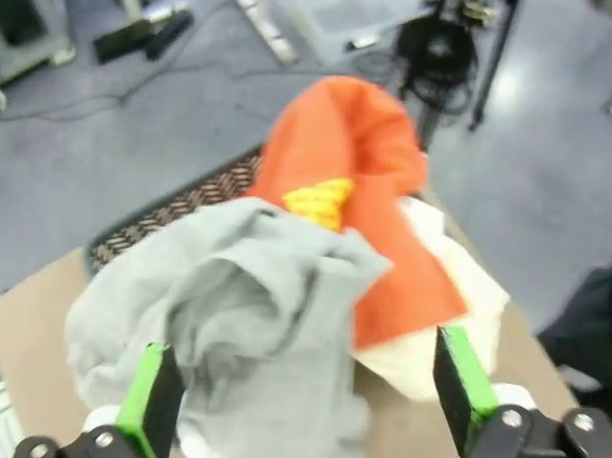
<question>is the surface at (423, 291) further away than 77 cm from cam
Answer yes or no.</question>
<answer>No.</answer>
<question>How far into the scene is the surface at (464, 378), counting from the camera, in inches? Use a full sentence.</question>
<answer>In this image, the depth of the surface at (464, 378) is roughly 4.2 in.</answer>
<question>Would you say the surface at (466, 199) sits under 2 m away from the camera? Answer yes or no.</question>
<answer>Yes.</answer>
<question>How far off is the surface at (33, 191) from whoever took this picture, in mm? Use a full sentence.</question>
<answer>The camera sees the surface at (33, 191) at a depth of 1561 mm.</answer>
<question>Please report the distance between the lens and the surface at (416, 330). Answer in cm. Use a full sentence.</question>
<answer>The surface at (416, 330) is at a depth of 32.7 cm.</answer>
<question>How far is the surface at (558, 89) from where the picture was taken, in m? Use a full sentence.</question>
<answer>From the viewpoint of this photo, the surface at (558, 89) is 1.716 m away.</answer>
